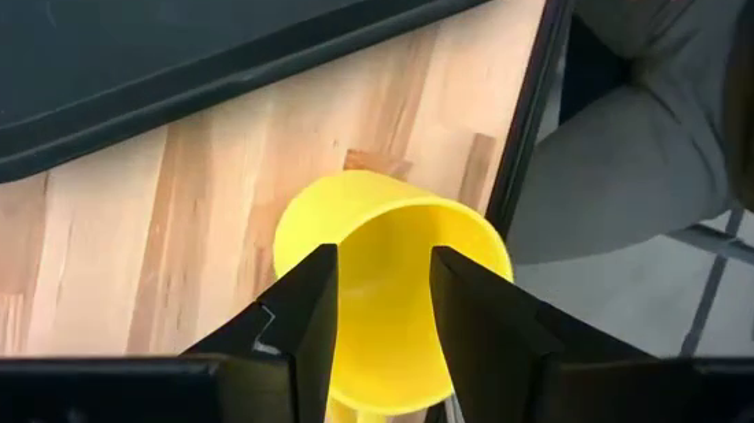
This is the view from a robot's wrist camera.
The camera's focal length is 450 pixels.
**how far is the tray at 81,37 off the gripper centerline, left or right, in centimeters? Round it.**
Left 13 centimeters

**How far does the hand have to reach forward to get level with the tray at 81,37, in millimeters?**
Roughly 112 millimeters

